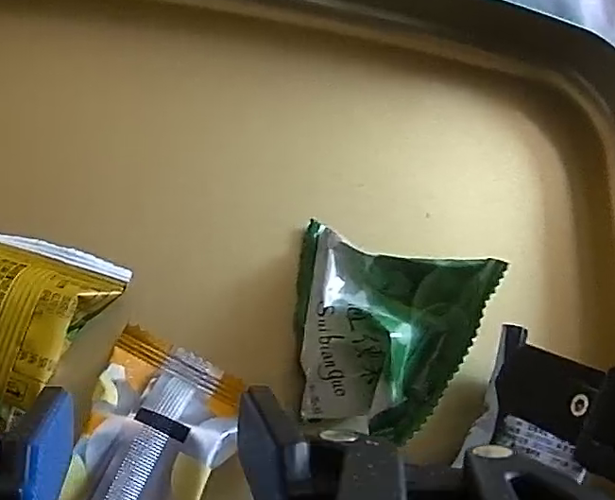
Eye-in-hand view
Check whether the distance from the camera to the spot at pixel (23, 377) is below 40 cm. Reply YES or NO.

YES

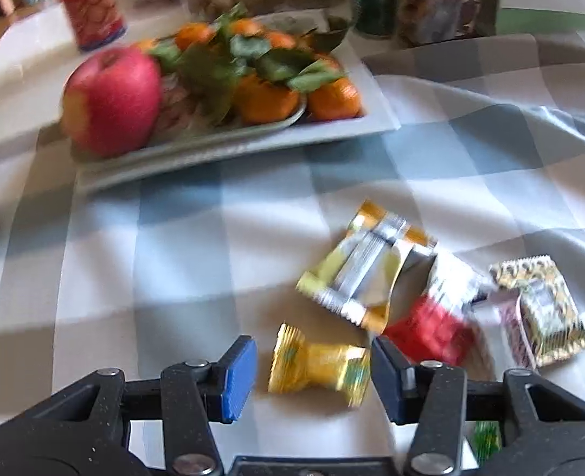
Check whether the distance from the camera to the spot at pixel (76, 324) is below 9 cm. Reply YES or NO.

NO

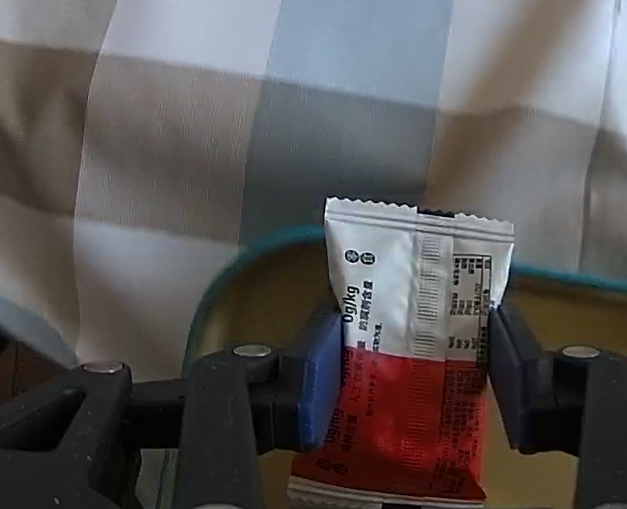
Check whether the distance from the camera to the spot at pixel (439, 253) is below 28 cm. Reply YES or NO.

YES

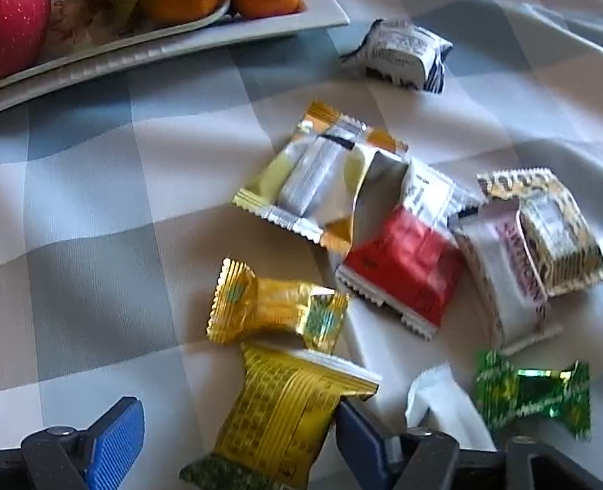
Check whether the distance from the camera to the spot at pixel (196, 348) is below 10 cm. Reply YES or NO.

NO

